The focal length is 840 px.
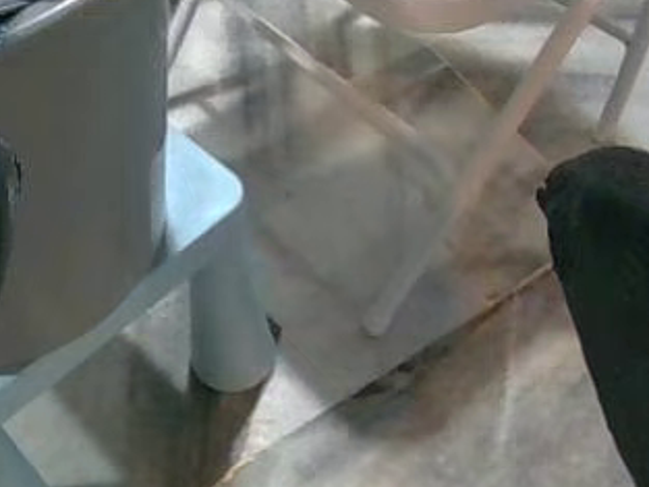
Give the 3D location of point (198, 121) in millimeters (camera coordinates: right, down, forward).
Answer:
(-161, -155, 1055)

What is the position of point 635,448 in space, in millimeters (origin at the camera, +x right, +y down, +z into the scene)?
(31, 20, 92)

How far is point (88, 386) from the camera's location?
33.62 inches

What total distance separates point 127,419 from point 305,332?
205 mm

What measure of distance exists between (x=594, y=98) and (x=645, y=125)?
0.230ft

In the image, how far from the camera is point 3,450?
616mm

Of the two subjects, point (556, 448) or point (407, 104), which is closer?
point (556, 448)

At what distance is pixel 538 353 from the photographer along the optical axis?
3.039 feet

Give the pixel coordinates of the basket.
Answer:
[73,129]

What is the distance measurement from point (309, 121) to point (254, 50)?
14.5 cm

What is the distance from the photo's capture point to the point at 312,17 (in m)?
1.178

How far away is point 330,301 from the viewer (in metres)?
0.934

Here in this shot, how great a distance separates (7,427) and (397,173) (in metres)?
0.527

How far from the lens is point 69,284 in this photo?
517mm

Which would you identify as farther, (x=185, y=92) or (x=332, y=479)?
(x=185, y=92)

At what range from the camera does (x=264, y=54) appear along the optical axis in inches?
44.36

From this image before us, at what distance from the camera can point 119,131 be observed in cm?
43.5
